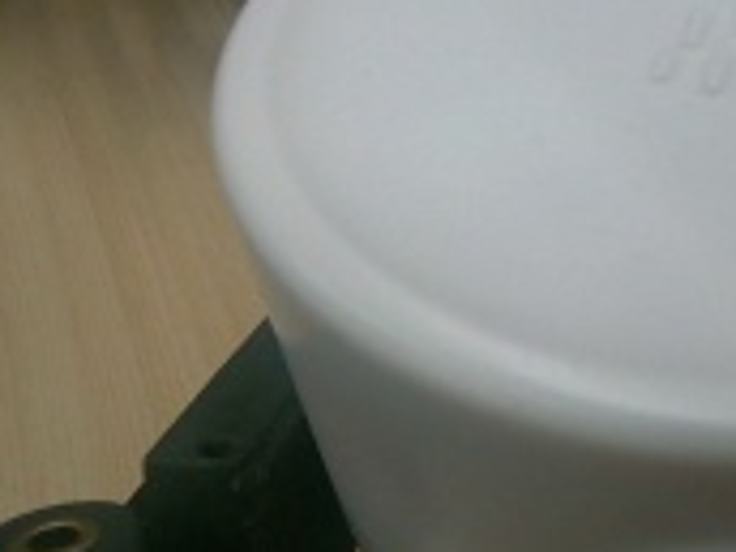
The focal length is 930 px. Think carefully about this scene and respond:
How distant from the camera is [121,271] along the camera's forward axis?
0.28 m

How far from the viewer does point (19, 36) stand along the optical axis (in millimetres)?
367

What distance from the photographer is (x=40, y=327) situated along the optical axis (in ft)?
0.88

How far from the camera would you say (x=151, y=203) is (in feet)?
0.96

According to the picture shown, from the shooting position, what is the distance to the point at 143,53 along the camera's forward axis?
1.153 feet

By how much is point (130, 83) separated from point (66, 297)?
0.10 meters

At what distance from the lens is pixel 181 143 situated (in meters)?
0.31

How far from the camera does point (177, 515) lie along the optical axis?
0.07 m

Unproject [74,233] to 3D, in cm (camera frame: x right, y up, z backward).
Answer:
(-8.1, 1.2, -29.0)

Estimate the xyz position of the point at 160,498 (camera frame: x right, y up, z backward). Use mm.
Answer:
(-15, -17, -74)

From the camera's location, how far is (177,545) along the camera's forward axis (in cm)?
7.5

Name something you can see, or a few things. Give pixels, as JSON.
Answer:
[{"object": "container", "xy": [733, 263]}]
